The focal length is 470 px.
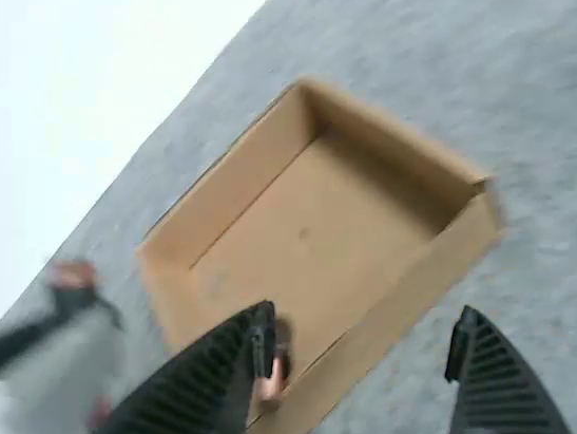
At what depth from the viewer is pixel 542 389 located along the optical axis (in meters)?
0.092

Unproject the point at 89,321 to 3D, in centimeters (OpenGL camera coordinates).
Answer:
(-7.1, -3.7, -17.3)

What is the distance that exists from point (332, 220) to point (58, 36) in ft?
1.000

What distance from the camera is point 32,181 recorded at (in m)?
0.436

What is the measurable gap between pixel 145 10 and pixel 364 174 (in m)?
0.297

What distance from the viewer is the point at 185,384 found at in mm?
89

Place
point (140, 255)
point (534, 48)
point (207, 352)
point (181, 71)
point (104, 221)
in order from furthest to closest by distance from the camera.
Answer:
point (181, 71) > point (104, 221) > point (140, 255) > point (534, 48) > point (207, 352)

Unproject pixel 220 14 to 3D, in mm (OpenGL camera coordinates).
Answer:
(-68, 205, -491)

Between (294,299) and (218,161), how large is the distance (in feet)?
0.337

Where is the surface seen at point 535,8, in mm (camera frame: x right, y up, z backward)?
(145, 122, -276)

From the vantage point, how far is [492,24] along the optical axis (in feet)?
0.950

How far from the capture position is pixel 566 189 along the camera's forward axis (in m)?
0.205

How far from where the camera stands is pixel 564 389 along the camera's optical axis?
0.542 feet

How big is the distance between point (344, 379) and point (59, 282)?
0.122 m

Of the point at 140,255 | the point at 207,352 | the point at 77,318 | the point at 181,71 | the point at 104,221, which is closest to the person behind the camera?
the point at 207,352

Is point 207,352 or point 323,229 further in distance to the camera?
point 323,229

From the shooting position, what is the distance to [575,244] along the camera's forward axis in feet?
0.624

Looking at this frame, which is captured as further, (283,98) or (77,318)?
(283,98)

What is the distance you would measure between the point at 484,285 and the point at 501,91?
116 millimetres

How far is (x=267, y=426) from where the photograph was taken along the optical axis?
19.6cm

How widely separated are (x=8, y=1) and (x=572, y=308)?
0.443 metres

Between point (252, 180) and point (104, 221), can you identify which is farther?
point (104, 221)

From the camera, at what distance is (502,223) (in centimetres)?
20.5
